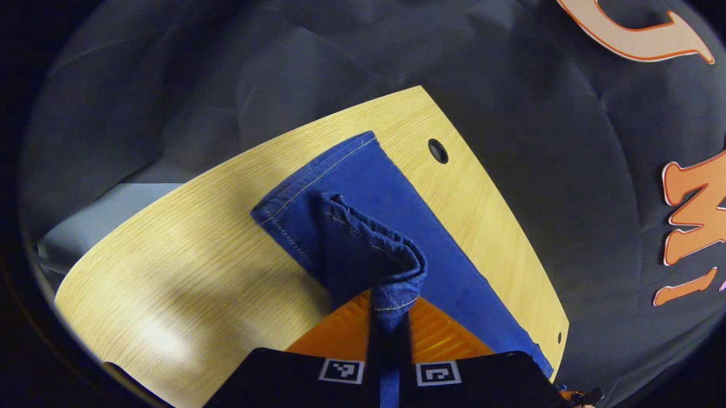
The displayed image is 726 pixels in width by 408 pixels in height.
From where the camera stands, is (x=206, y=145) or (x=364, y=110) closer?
(x=364, y=110)

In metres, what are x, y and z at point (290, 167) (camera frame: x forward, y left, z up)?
(0.269, 0.082, 0.045)

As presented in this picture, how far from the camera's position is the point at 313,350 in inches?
3.09

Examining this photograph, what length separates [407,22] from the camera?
1.469 ft

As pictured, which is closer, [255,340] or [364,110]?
[255,340]

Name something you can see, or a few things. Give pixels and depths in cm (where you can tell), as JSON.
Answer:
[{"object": "wooden table", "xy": [190, 270], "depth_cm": 16.9}, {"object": "black cloth wall", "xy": [331, 19], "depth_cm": 45.8}, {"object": "blue jeans", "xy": [393, 223]}]

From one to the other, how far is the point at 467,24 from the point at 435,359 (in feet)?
2.11

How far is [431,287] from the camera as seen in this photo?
322mm

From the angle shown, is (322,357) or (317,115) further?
(317,115)

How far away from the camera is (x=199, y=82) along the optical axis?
1.707ft

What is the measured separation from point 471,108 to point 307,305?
0.58 m

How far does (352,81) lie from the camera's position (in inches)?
25.19

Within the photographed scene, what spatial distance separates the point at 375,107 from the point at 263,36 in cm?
42.0

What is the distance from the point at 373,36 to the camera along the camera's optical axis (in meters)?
0.50

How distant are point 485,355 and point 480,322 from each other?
38.0 cm

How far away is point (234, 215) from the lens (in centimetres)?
21.3

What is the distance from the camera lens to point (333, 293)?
0.763ft

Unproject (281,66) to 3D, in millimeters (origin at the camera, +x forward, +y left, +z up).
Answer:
(574, 242, 428)
